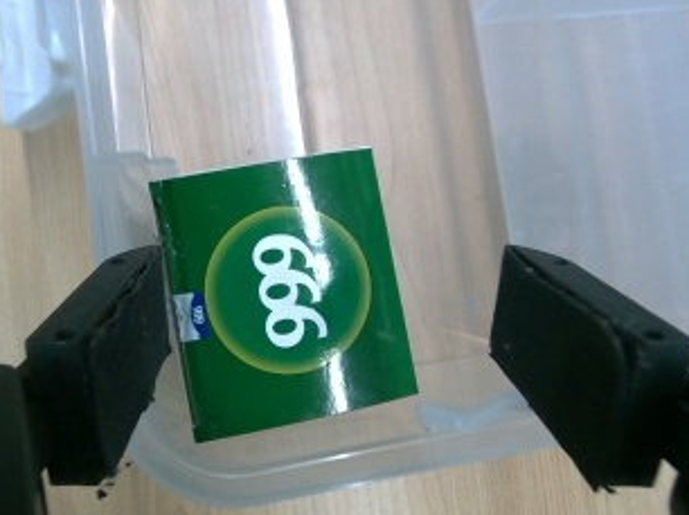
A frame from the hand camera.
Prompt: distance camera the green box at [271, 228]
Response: It's roughly 16.0 cm from the lens.

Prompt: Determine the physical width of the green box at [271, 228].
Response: Around 7.2 cm across.

